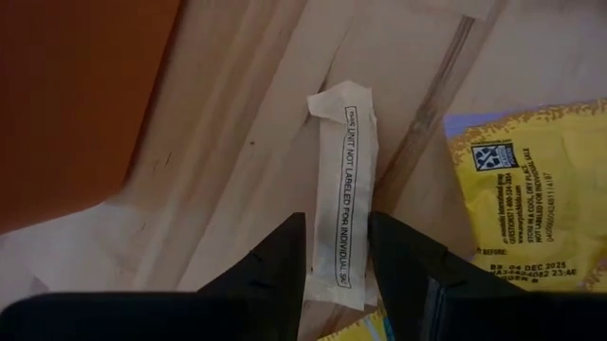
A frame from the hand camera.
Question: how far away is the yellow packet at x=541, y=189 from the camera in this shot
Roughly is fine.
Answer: Approximately 9 centimeters.

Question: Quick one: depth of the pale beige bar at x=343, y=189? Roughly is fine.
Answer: Estimated at 12 centimeters.

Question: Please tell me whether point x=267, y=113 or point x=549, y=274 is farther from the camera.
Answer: Point x=267, y=113 is the more distant one.

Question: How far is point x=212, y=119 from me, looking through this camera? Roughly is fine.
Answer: Around 14 centimeters.

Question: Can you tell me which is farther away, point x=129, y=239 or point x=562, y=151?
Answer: Probably point x=129, y=239.

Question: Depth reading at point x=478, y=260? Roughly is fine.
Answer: About 10 centimeters from the camera.

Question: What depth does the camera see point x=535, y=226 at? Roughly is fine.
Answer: Roughly 9 centimeters from the viewpoint.

